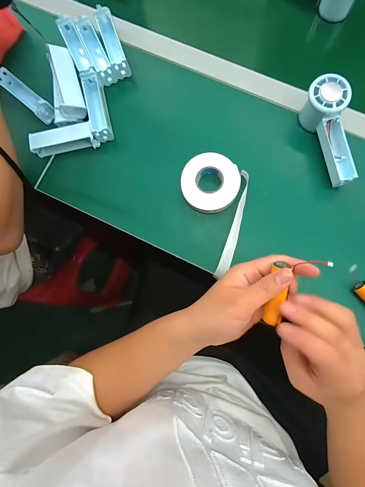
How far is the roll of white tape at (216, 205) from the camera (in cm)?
36.7
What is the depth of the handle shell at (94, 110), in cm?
39.3
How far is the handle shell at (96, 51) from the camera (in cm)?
40.7
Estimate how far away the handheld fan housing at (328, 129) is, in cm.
36.1
